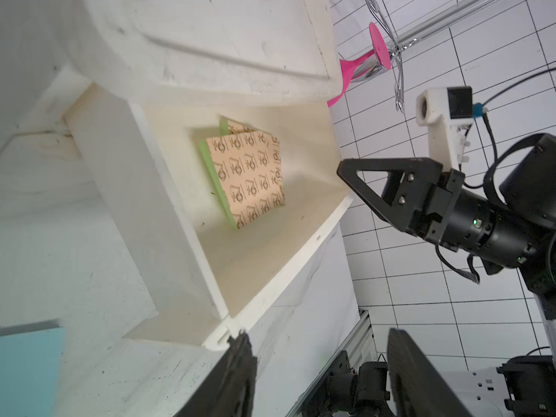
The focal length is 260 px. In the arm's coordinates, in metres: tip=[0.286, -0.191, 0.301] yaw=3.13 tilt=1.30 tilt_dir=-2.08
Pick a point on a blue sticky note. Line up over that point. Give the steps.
Blue sticky note: pixel (15, 373)
Going straight down, the gripper lands at: (197, 345)
Gap right in the image: about -0.004 m
Gap up in the image: about -0.013 m
Image right, in the arm's axes = (cos(yaw), sin(yaw)) = (cos(3.13), sin(3.13)) = (-1.000, 0.012)
Image up, in the arm's axes = (-sin(yaw), cos(yaw)) = (-0.012, -1.000)
Move = gap right * image right + gap up * image up = -0.004 * (-1.000, 0.012) + (-0.013) * (-0.012, -1.000) = (0.004, 0.013) m
Target = tip + move = (0.286, -0.191) + (0.004, 0.013) = (0.290, -0.178) m
Length of the move = sqrt(0.004^2 + 0.013^2) = 0.014 m
Already lined up (within 0.02 m)? 0.014 < 0.02, so yes
